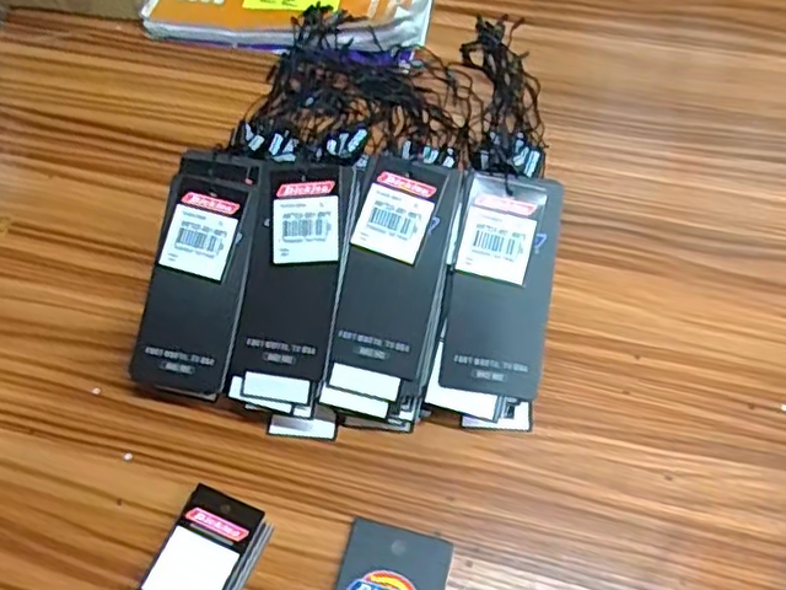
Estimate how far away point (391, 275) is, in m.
0.36
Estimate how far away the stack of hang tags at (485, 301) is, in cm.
37.3
